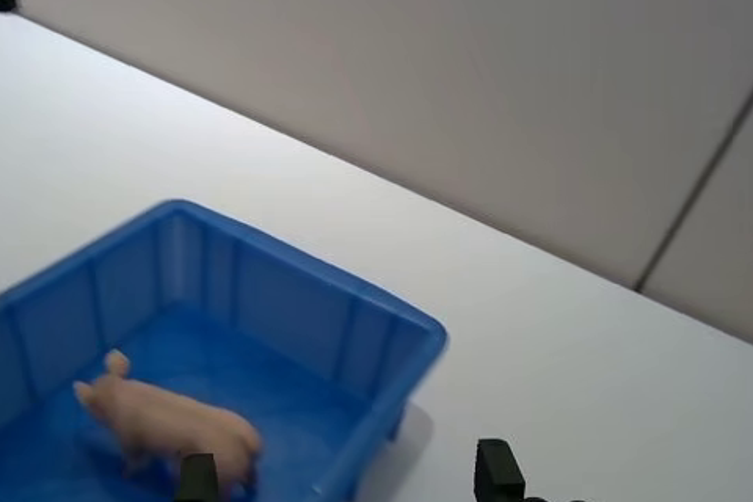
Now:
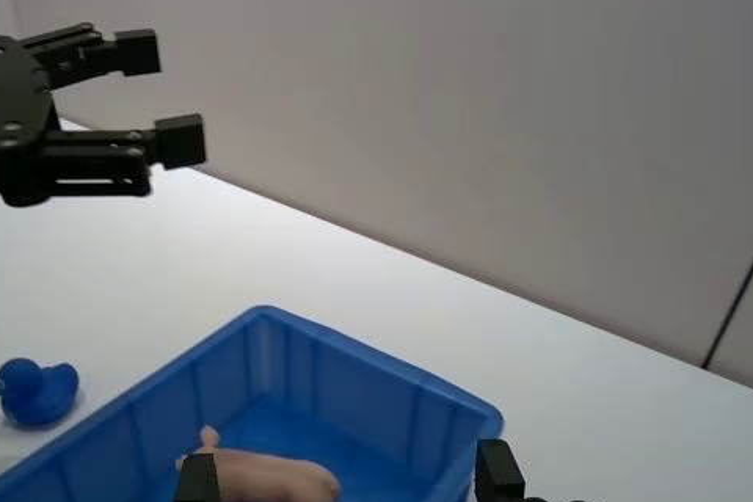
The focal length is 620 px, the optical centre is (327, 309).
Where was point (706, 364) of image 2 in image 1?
[639, 287]
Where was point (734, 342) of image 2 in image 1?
[666, 265]
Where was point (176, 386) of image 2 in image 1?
[69, 288]
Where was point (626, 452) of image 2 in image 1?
[560, 372]
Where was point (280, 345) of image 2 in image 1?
[196, 246]
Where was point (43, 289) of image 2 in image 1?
out of view
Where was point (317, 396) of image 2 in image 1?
[237, 305]
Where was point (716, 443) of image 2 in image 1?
[644, 364]
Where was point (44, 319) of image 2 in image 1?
out of view
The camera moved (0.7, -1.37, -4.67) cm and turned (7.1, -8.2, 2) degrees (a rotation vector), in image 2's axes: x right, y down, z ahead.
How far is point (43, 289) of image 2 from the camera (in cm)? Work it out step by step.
Match in image 1: out of view, so can't triangulate
Depth by eye ≈ 55.6 cm
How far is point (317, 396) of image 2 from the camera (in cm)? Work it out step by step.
Match in image 1: (237, 305)
Lens distortion: small
With the camera's turn undone = (237, 305) rotated by (-7.1, 8.2, -2) degrees = (327, 384)
Shift in y = 384 - 396 = -12 px
Pixels from centre = 384 - 309 = 75 px
Depth = (focal length · move down - pixels from centre · move ahead) / shift = (620 · (-1.37) - 75 · (-4.67)) / (-12) = (-849.4 - (-350.25)) / (-12) = -499.15 / (-12) = 41.6 cm
